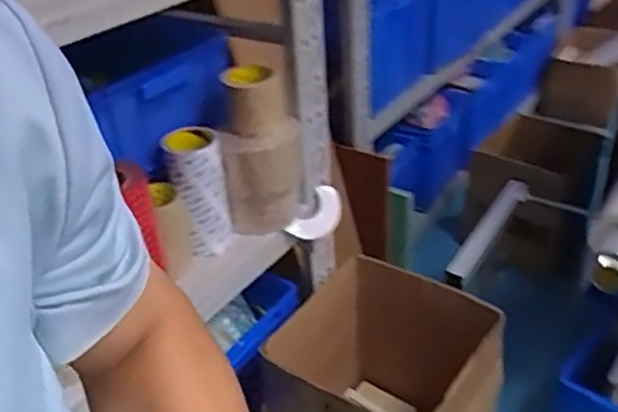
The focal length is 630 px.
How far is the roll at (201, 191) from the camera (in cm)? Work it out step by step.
Endpoints: (185, 127), (218, 254)
True span ≈ 23.6 cm
Span in the image = √((218 - 185)² + (254 - 127)²) = 131 px
Distance = focal length × true span / span in the image = 630 × 23.6 / 131 = 113.5 cm
